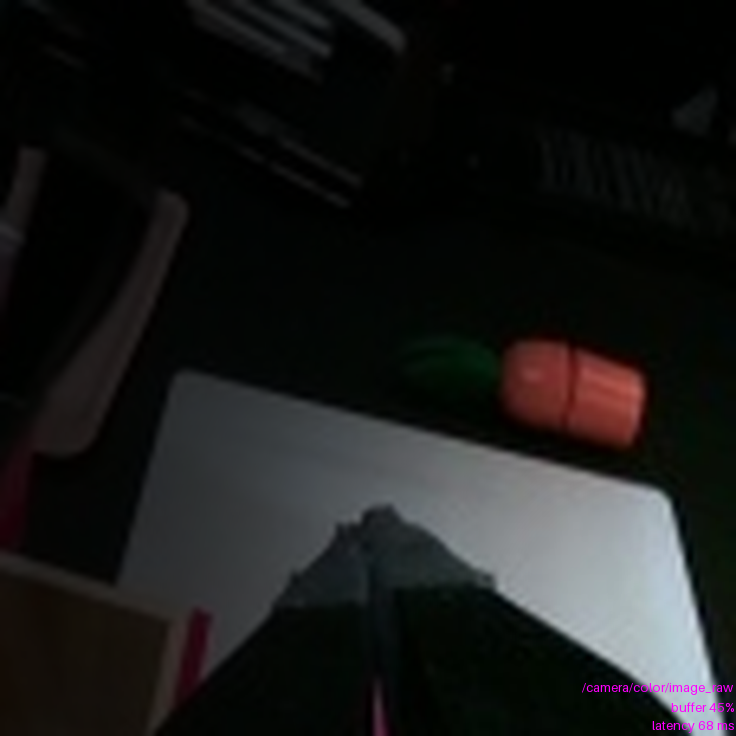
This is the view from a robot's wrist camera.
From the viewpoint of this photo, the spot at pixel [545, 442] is 48.1 centimeters away.
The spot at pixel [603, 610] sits 41.8 centimeters from the camera.
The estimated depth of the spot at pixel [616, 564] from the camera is 43.7 centimeters.
